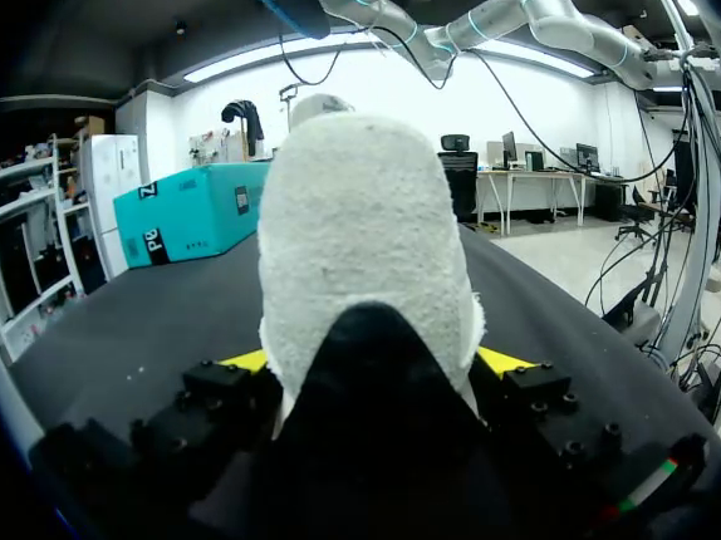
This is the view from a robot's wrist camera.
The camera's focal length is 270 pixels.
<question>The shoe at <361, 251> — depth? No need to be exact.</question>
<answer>5 cm</answer>
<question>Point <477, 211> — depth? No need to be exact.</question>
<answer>309 cm</answer>
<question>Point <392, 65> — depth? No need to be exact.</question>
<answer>252 cm</answer>
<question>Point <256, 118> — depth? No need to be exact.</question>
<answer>228 cm</answer>
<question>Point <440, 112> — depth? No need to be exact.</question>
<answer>274 cm</answer>
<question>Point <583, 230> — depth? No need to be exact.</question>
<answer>245 cm</answer>
